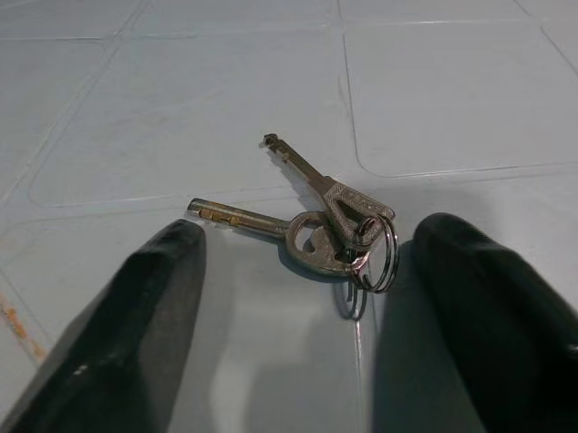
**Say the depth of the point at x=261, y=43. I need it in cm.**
Roughly 19.1 cm.

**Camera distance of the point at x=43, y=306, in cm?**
Approximately 9.7 cm.

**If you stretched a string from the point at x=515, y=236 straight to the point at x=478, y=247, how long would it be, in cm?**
Somewhere around 5.1 cm.

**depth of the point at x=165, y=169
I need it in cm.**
Around 13.0 cm.

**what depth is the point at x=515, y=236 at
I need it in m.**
Around 0.115 m.

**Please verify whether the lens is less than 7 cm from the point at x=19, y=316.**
No

